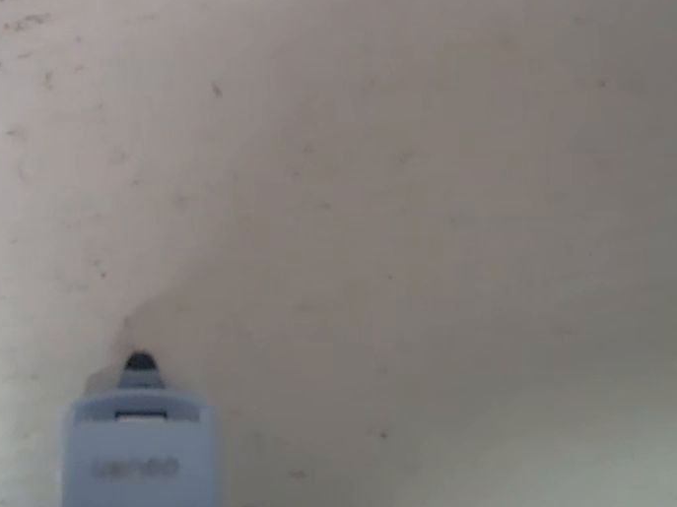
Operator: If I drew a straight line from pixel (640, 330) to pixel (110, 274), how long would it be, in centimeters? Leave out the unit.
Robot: 9
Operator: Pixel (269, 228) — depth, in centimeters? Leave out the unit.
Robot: 11
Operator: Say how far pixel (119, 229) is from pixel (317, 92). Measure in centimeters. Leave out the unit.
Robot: 4
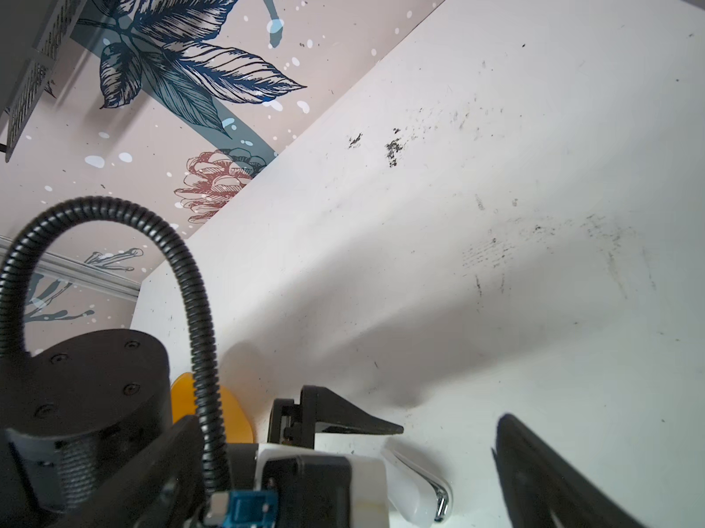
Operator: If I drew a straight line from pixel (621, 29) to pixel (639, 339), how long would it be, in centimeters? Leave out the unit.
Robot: 28
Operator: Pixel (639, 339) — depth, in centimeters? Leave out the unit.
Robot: 20
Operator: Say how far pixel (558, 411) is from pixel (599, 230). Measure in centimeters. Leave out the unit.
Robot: 14
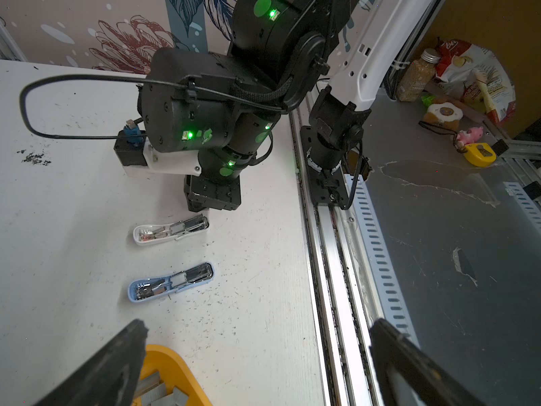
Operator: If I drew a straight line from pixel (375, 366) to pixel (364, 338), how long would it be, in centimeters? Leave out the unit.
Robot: 28
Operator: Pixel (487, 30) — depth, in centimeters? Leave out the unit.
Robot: 59
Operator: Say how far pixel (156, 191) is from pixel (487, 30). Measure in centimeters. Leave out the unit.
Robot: 85
